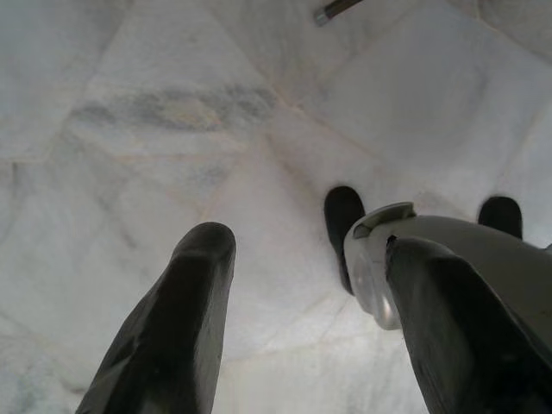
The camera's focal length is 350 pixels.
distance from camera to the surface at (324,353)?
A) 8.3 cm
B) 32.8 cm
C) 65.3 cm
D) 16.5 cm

C

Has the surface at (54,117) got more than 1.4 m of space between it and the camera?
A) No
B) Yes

A

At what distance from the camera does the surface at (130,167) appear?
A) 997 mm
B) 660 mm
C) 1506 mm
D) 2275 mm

B

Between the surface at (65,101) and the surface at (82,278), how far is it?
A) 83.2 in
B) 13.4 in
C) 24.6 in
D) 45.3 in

B

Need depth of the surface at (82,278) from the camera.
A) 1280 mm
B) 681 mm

B

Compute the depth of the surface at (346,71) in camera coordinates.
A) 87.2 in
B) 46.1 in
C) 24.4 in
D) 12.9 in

C

